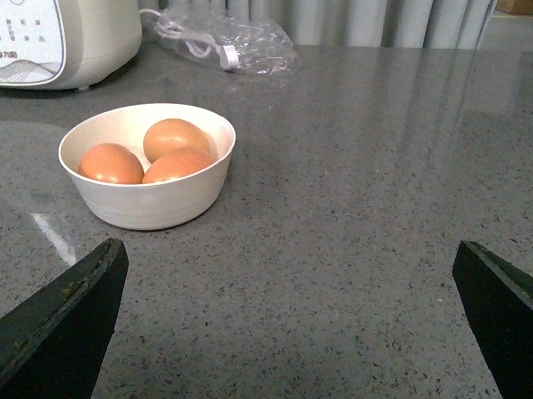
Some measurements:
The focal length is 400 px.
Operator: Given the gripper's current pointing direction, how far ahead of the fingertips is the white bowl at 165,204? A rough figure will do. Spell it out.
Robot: one hundred twenty-one millimetres
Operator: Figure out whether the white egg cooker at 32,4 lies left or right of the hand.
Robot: left
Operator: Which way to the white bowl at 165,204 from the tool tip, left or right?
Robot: left
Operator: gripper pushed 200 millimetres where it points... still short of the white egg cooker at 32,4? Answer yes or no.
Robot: yes
